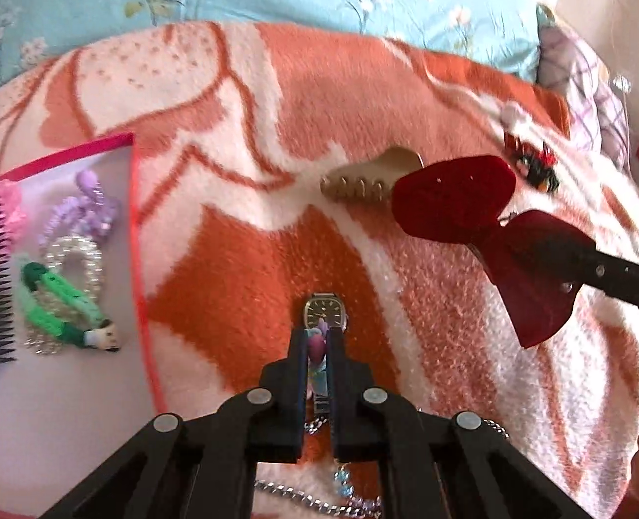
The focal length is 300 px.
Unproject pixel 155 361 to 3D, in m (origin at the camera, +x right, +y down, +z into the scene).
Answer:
(-0.098, 0.062, 0.157)

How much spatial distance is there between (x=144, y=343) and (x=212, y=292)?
0.066 m

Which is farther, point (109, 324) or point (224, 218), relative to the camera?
point (224, 218)

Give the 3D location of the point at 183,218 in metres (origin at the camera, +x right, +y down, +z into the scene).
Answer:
(-0.105, -0.032, 0.218)

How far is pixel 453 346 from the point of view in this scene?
190 mm

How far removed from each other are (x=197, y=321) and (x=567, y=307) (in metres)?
0.216

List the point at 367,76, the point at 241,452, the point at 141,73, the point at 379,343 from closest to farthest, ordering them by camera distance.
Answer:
the point at 241,452 < the point at 379,343 < the point at 141,73 < the point at 367,76

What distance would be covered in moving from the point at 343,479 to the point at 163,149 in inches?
11.95

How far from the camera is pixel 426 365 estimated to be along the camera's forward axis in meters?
0.184

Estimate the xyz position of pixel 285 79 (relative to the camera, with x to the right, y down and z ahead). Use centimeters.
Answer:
(-4.1, -22.6, 33.3)

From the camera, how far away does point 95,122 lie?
9.43 inches

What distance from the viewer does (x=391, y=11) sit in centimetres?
38.4

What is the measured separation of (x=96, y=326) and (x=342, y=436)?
0.152 meters

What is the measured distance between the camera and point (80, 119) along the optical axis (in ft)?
0.770

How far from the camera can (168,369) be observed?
0.516 ft

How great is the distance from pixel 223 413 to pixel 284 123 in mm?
302

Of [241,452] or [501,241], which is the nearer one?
[241,452]

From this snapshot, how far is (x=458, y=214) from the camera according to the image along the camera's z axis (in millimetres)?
159

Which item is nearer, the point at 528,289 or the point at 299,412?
the point at 299,412

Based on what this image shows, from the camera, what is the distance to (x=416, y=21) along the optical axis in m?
0.410

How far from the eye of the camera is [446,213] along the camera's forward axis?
0.533 ft

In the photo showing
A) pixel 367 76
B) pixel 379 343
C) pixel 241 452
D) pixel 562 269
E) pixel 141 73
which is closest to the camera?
pixel 241 452

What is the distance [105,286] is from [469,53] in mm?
724
